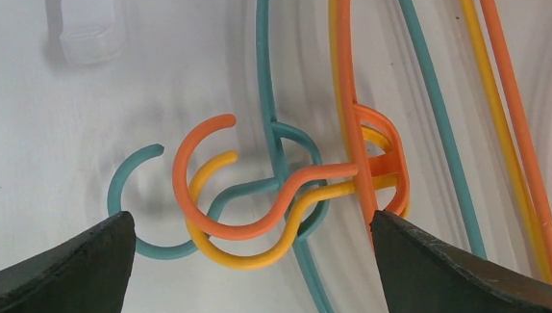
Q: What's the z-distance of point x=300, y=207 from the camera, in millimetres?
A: 211 millimetres
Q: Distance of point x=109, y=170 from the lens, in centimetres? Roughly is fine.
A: 23 centimetres
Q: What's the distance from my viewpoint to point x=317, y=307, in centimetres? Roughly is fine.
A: 22 centimetres
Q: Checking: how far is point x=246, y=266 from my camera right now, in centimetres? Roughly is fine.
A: 20 centimetres
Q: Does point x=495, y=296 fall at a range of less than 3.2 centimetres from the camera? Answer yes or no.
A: no
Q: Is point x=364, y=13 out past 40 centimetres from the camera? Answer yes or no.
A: no
